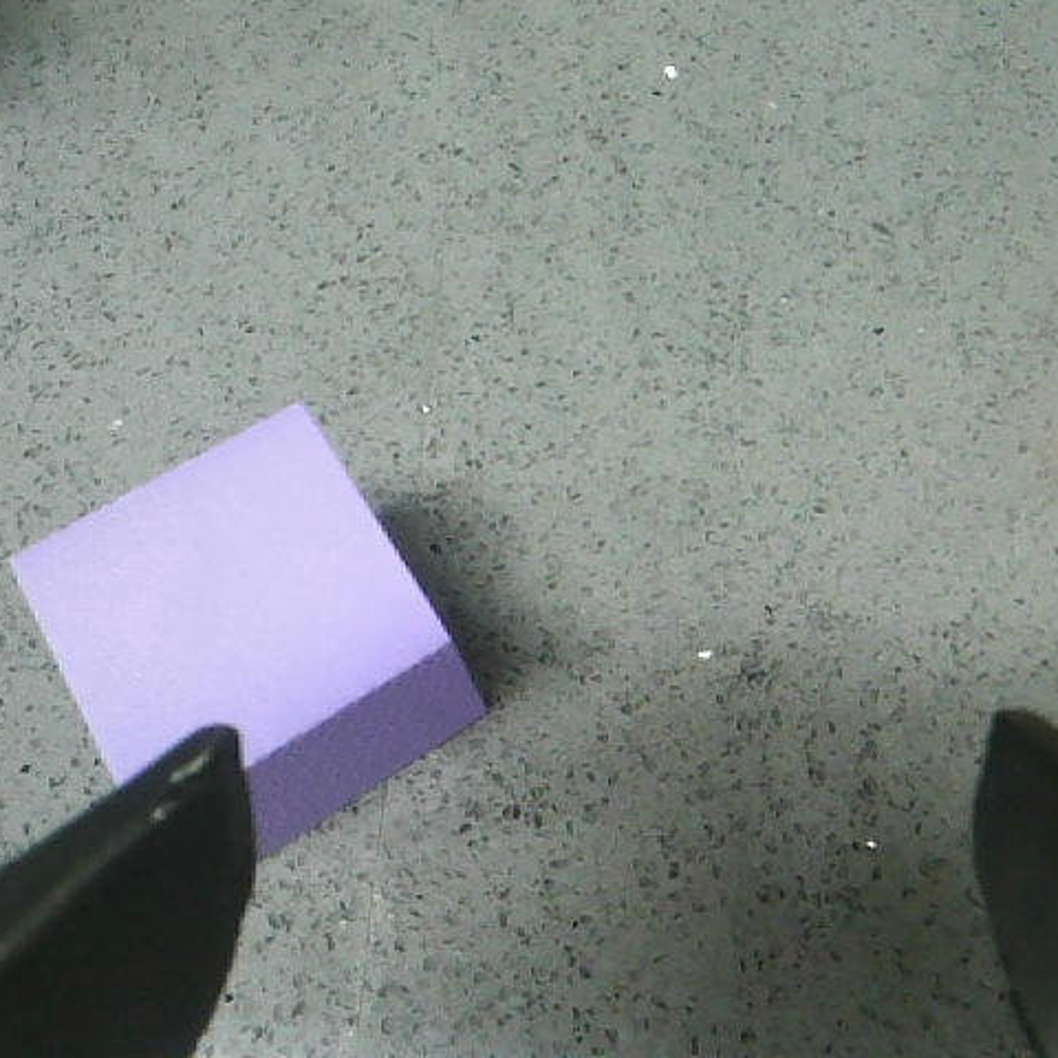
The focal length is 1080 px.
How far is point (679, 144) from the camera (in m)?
0.317
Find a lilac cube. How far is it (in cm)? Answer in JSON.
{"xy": [236, 594], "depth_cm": 20.0}
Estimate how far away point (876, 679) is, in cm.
25.4
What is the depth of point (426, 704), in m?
0.217
